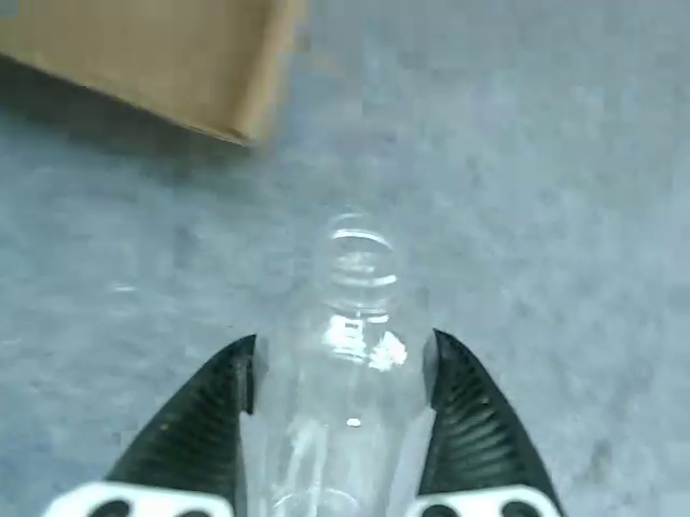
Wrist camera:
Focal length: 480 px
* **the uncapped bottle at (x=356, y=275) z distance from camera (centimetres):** 20.9
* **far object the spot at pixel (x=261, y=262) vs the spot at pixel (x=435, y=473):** spot at pixel (x=261, y=262)
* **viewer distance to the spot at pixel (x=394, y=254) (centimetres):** 21.8
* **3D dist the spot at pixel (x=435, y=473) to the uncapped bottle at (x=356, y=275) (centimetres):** 13.0
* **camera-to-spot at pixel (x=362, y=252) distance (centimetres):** 21.3
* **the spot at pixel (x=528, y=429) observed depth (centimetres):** 24.5
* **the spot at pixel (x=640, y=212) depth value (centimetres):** 23.1
